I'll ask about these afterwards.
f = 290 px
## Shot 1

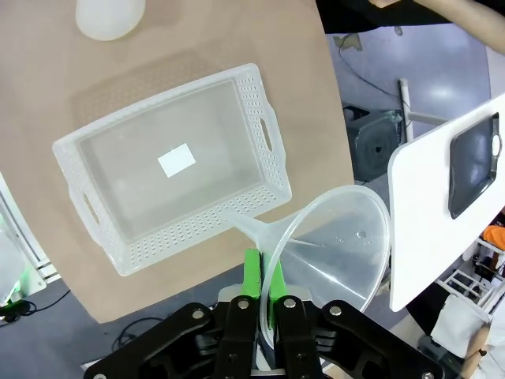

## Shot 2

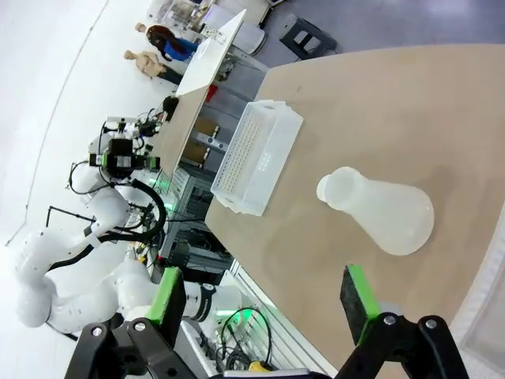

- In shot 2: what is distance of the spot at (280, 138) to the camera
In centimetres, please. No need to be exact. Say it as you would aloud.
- sixty-six centimetres
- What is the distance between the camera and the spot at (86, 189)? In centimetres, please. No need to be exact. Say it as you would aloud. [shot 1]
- thirty-five centimetres
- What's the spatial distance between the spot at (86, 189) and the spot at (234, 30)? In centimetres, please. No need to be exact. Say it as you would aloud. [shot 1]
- thirty-two centimetres
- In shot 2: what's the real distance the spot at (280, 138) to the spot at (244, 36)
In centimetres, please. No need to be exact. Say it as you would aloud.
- two hundred eighty-five centimetres
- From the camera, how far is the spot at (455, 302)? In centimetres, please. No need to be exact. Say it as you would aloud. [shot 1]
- one hundred forty-seven centimetres
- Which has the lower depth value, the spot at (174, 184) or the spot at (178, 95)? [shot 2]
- the spot at (174, 184)
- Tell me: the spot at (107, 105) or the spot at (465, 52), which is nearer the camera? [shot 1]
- the spot at (107, 105)
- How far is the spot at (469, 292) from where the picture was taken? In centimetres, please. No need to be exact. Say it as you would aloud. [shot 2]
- twenty-seven centimetres
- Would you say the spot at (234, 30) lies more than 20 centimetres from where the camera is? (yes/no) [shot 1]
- yes
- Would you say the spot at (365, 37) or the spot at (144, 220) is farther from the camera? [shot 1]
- the spot at (365, 37)
